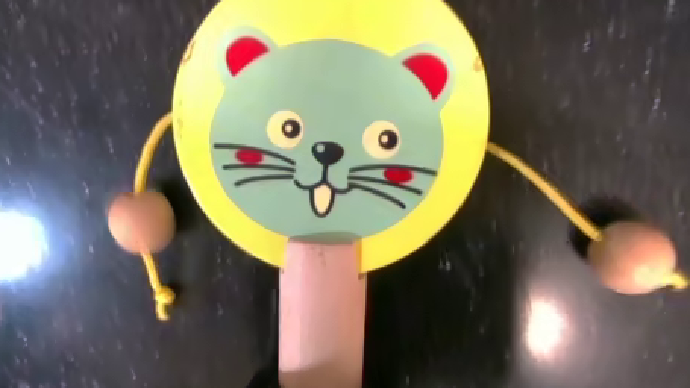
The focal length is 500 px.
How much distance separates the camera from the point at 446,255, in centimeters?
9.4 centimeters.
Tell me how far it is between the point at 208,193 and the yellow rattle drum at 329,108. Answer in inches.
0.9 inches.
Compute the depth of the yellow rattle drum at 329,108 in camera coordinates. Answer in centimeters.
7.5 centimeters.
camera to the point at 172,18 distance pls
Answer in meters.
0.091 meters.
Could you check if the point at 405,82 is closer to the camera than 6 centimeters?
No.
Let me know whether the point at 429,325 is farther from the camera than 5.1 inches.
No.
